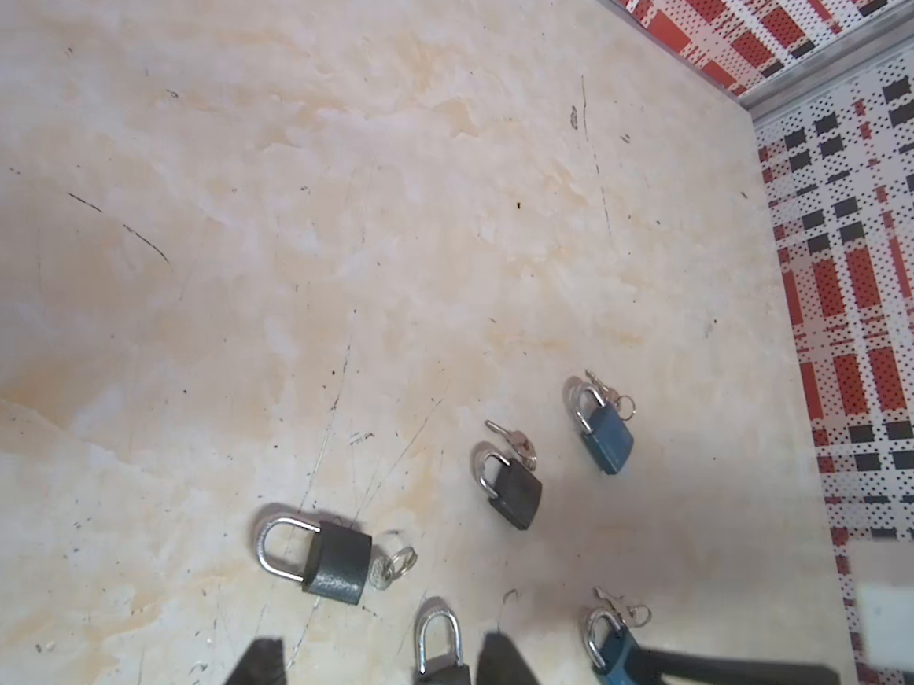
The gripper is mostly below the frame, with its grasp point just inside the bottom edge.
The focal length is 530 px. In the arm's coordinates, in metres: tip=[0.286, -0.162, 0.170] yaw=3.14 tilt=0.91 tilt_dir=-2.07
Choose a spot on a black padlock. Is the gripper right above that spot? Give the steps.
Black padlock: at (339, 560)
Going straight down, the gripper lands at: (176, 599)
Offset right in the picture ≈ 0.071 m
Offset up in the picture ≈ 0.013 m
Picture right, in the arm's axes = (cos(yaw), sin(yaw)) = (cos(3.14), sin(3.14)) = (-1.000, 0.002)
Picture up, in the arm's axes = (-sin(yaw), cos(yaw)) = (-0.002, -1.000)
Move = offset right × picture right + offset up × picture up = 0.071 × (-1.000, 0.002) + 0.013 × (-0.002, -1.000) = (-0.071, -0.013) m
Target = tip + move = (0.286, -0.162) + (-0.071, -0.013) = (0.215, -0.175) m
Distance to move = √((-0.071)² + (-0.013)²) = 0.072 m
Lined up (within 0.02 m)? 0.072 ≥ 0.02, so no
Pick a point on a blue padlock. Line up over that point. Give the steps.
Blue padlock: at (601, 425)
Going straight down, the gripper lands at: (176, 599)
Offset right in the picture ≈ 0.279 m
Offset up in the picture ≈ 0.094 m
Picture right, in the arm's axes = (cos(yaw), sin(yaw)) = (cos(3.14), sin(3.14)) = (-1.000, 0.002)
Picture up, in the arm's axes = (-sin(yaw), cos(yaw)) = (-0.002, -1.000)
Move = offset right × picture right + offset up × picture up = 0.279 × (-1.000, 0.002) + 0.094 × (-0.002, -1.000) = (-0.279, -0.093) m
Target = tip + move = (0.286, -0.162) + (-0.279, -0.093) = (0.007, -0.255) m
Distance to move = √((-0.279)² + (-0.093)²) = 0.294 m
Already lined up (within 0.02 m)? 0.294 ≥ 0.02, so no
